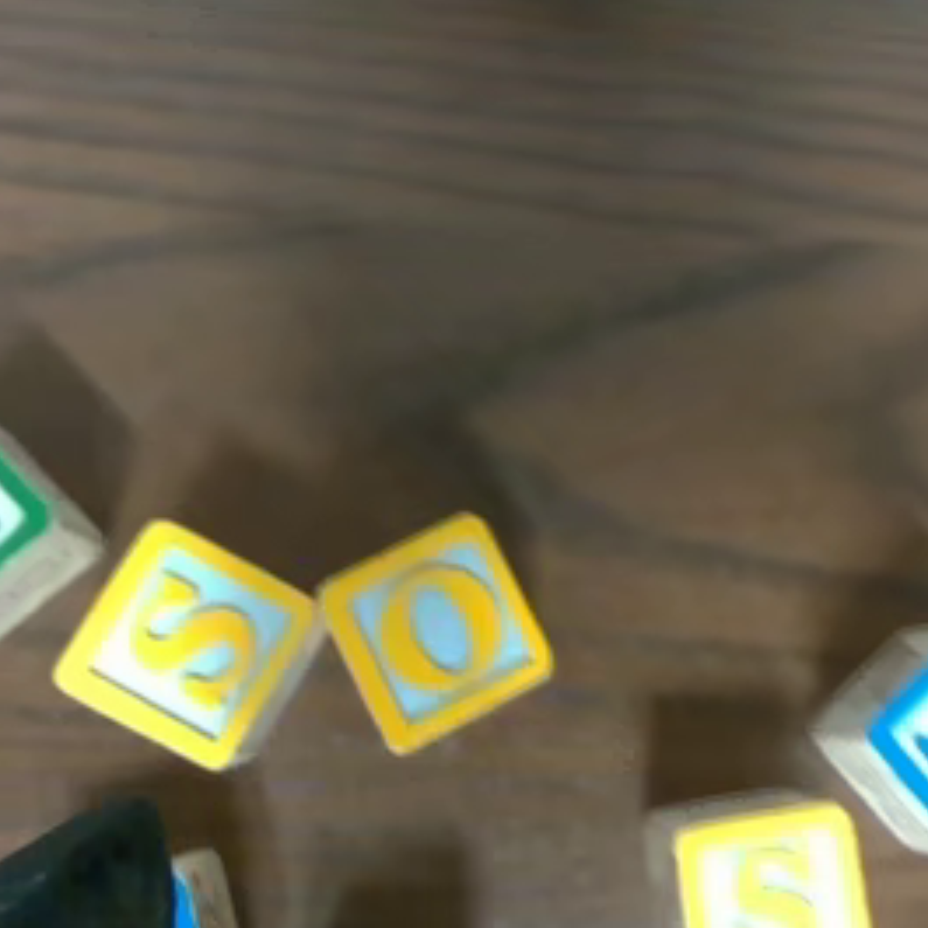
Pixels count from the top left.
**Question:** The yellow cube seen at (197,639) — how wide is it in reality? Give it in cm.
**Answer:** The yellow cube seen at (197,639) has a width of 3.2 centimetres.

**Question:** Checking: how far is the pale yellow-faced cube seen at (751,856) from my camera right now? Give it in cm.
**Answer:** Along the camera's viewing axis, the pale yellow-faced cube seen at (751,856) is 18.4 centimetres out.

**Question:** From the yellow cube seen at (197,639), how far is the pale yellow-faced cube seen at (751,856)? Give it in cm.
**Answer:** The real-world distance between the yellow cube seen at (197,639) and the pale yellow-faced cube seen at (751,856) is approximately 9.4 centimetres.

